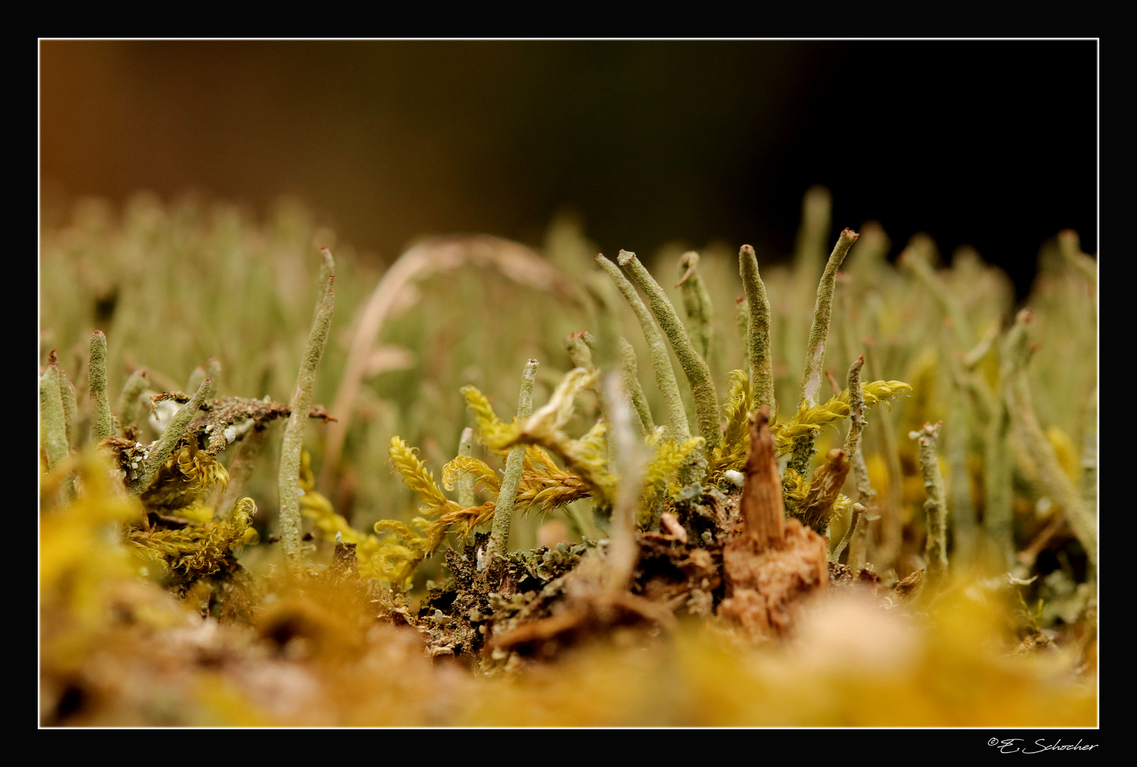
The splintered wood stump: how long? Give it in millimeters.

14 mm

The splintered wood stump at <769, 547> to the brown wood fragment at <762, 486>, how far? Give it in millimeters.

4 mm

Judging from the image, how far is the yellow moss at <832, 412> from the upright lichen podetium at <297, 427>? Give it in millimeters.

39 mm

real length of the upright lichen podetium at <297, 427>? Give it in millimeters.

24 mm

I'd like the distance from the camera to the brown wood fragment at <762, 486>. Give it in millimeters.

68 mm

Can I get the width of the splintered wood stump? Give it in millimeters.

7 mm

